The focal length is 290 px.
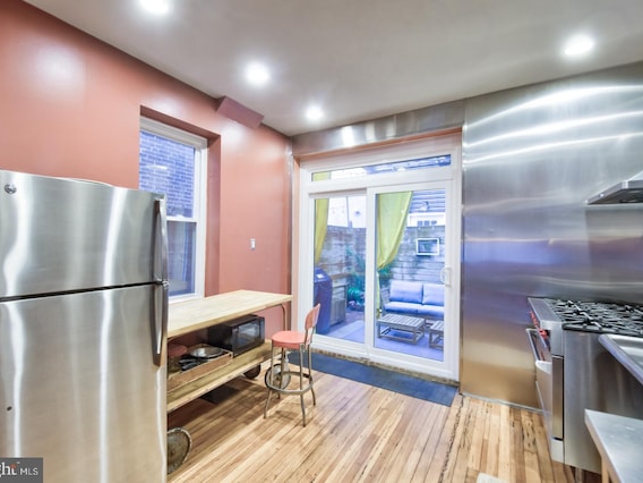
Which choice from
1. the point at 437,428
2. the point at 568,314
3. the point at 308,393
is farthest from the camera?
the point at 308,393

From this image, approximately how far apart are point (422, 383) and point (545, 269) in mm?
1586

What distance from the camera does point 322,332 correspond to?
154 inches

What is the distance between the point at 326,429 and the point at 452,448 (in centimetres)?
90

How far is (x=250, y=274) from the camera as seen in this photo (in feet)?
10.7

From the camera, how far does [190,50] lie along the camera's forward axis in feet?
6.98

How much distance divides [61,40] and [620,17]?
3.45 m

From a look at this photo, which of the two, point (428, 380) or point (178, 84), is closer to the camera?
point (178, 84)

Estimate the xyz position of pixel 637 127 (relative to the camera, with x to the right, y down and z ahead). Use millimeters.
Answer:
(2393, -860, 2149)

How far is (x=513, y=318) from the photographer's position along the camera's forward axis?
2.53 m

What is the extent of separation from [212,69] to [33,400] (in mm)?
2358

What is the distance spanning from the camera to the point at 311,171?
3.91m

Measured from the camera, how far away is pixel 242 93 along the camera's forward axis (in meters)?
2.75

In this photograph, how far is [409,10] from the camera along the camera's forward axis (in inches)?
67.6

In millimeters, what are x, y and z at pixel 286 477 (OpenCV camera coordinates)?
(-206, 1419, 1753)

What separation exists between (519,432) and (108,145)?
12.1ft

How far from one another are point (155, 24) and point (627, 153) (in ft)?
11.5

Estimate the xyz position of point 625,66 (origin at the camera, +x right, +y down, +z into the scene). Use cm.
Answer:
(232, -134, 217)

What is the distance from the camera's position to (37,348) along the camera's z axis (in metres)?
1.21

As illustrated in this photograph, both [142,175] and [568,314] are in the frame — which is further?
[142,175]

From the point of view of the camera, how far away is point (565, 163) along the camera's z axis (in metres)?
2.36

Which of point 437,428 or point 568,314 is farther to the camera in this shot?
point 437,428

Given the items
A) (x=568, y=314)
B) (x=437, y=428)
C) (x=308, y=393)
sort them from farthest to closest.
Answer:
(x=308, y=393), (x=437, y=428), (x=568, y=314)
